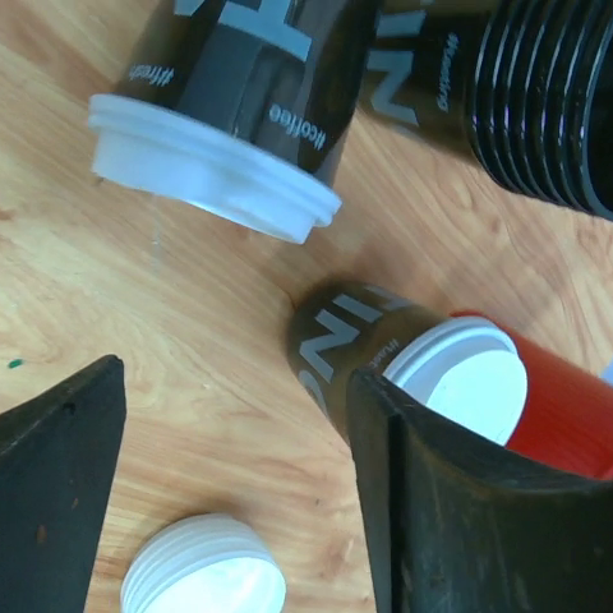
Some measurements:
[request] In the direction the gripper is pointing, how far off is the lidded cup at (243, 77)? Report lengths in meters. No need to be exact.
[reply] 0.06
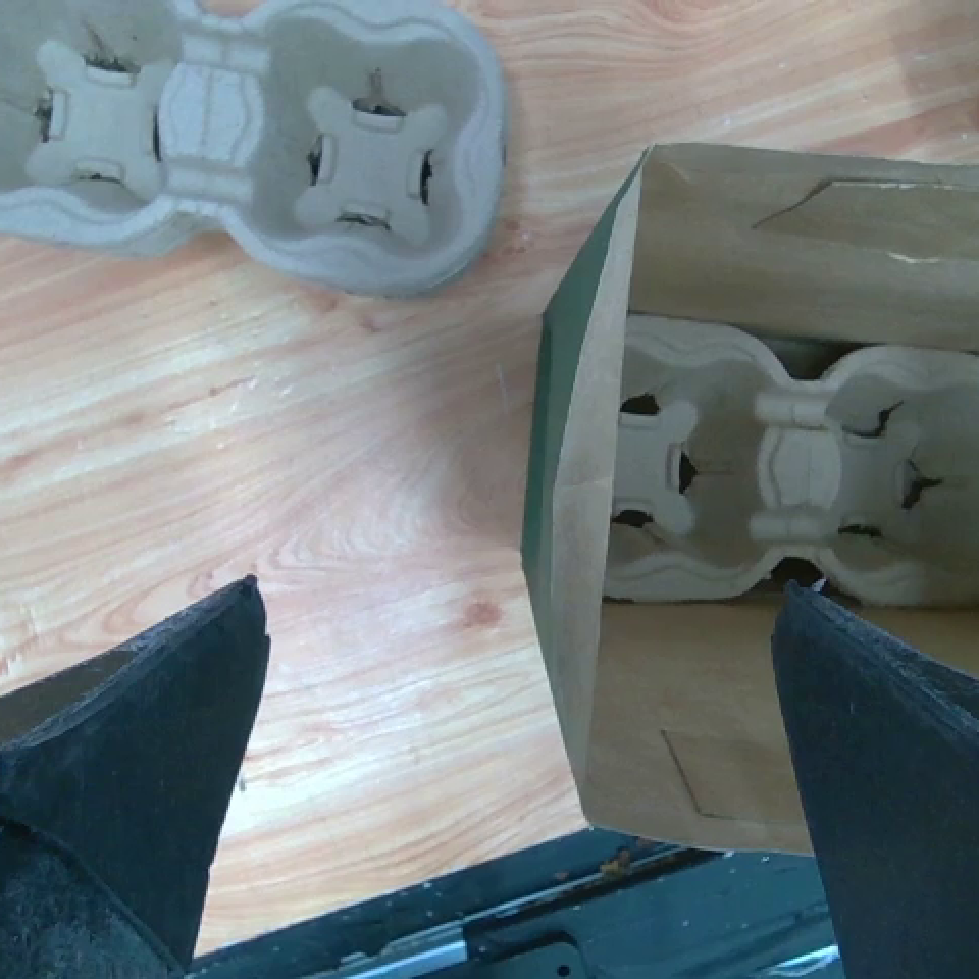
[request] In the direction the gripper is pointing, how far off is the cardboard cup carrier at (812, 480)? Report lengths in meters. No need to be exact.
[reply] 0.16
